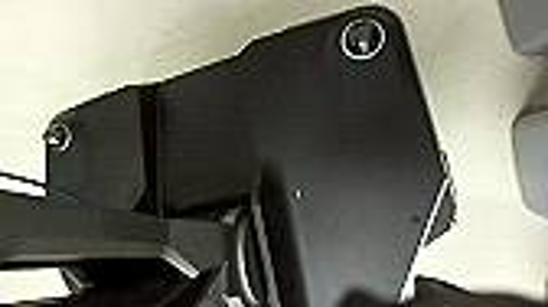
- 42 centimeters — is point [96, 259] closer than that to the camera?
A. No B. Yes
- B.
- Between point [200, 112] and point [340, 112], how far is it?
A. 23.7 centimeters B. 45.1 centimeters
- A.
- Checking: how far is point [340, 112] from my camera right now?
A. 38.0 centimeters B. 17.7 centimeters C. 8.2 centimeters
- A.
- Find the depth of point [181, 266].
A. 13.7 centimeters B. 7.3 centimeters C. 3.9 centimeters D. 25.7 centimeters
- D.
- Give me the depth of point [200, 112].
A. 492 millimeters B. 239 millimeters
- A.
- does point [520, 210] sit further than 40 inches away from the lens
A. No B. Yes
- A.
